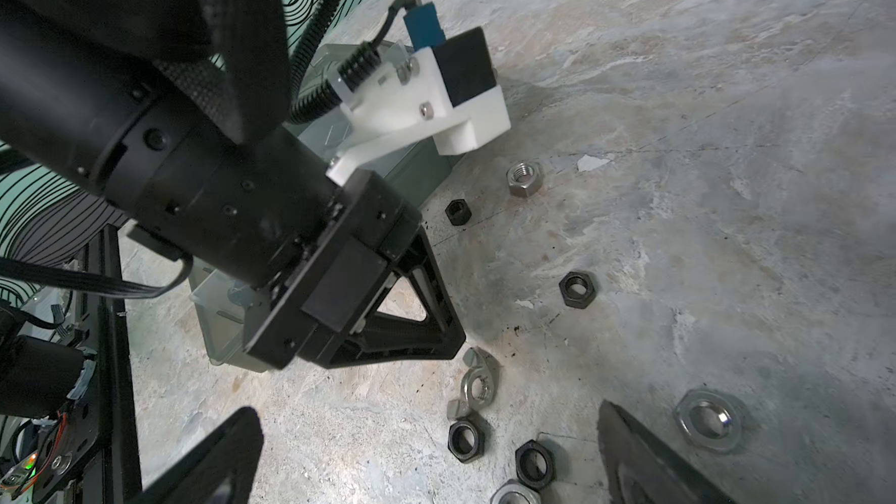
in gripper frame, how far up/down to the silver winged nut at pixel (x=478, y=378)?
Down by 7.1 centimetres
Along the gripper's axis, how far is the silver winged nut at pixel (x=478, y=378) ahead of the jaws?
7.6 centimetres
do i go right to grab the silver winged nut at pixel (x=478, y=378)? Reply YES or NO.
YES
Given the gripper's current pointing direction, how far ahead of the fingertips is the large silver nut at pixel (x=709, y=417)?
3.6 centimetres
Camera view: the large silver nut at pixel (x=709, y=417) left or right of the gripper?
Right
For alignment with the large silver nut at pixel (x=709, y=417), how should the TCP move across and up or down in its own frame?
Right by 12.6 centimetres and down by 4.9 centimetres
